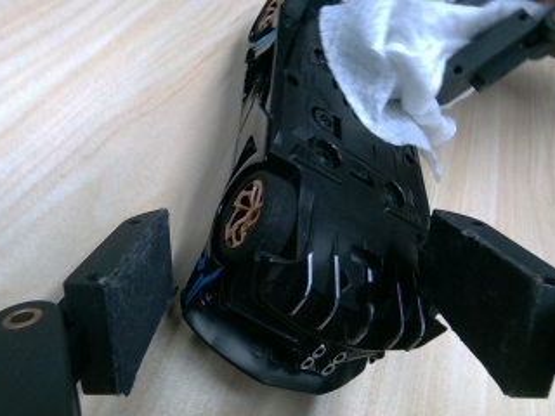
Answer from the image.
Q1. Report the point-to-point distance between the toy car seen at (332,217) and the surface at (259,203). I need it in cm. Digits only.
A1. 1.8

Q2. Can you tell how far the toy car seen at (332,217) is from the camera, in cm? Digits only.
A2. 8.6

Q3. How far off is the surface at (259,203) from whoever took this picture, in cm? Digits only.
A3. 8.1

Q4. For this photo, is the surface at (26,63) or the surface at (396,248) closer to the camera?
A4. surface at (396,248)

